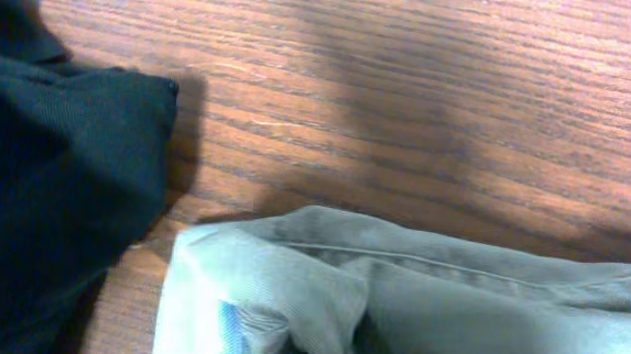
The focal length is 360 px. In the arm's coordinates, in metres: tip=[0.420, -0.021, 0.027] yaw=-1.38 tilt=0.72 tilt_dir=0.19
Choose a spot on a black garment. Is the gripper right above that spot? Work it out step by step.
Black garment: at (73, 124)
Going straight down, the gripper lands at: (323, 316)
Error right in the image ≈ -0.077 m
Error up in the image ≈ 0.057 m
Image right, in the arm's axes = (cos(yaw), sin(yaw)) = (cos(-1.38), sin(-1.38)) = (0.190, -0.982)
Image up, in the arm's axes = (-sin(yaw), cos(yaw)) = (0.982, 0.190)
Move = error right · image right + error up · image up = -0.077 · (0.190, -0.982) + 0.057 · (0.982, 0.190) = (0.041, 0.086) m
Target = tip + move = (0.420, -0.021) + (0.041, 0.086) = (0.461, 0.065) m
Distance to move = √(0.041² + 0.086²) = 0.095 m
Lined up (within 0.02 m)? 0.095 ≥ 0.02, so no
